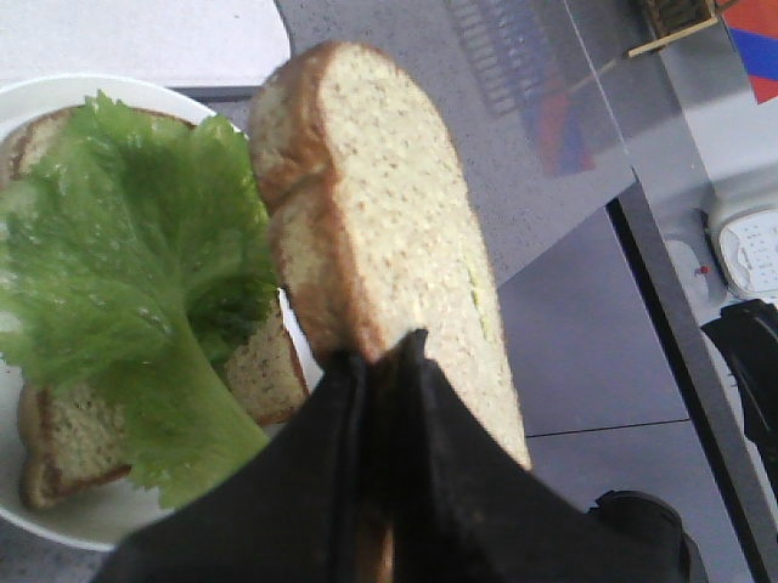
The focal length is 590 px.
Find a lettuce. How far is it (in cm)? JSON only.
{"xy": [136, 273], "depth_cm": 21.8}
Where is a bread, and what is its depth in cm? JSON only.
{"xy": [377, 242], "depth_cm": 12.1}
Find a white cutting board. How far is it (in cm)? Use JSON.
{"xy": [201, 45], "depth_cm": 31.7}
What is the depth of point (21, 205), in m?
0.205
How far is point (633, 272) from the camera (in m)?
0.937
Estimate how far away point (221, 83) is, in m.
0.318
